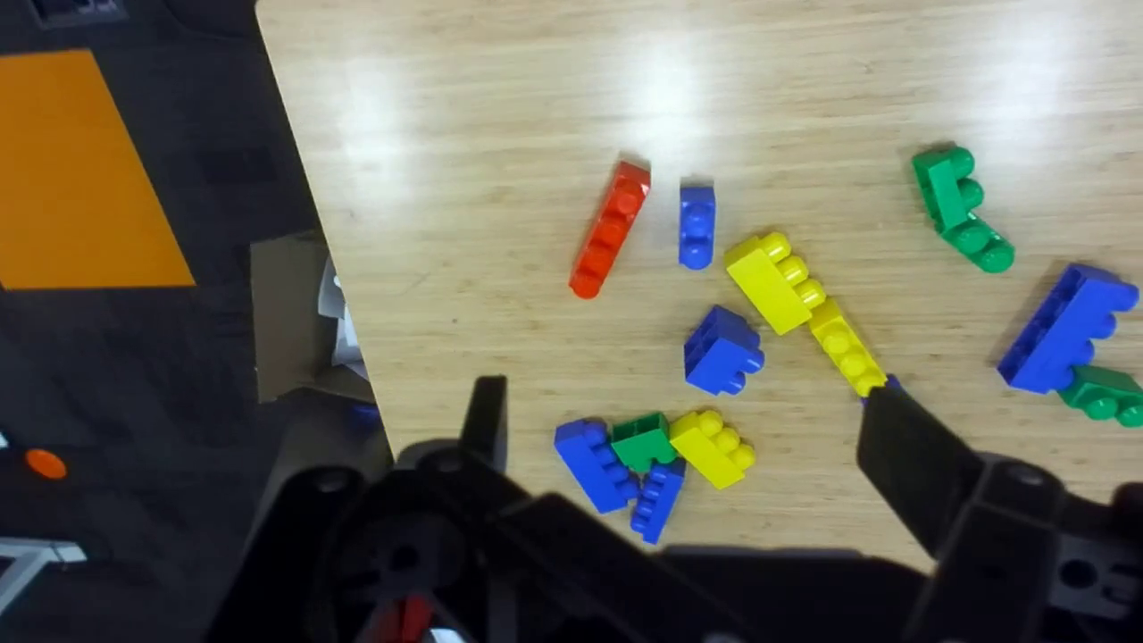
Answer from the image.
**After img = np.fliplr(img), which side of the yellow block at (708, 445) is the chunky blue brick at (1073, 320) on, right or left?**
left

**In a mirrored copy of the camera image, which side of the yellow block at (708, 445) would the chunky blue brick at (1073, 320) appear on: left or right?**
left

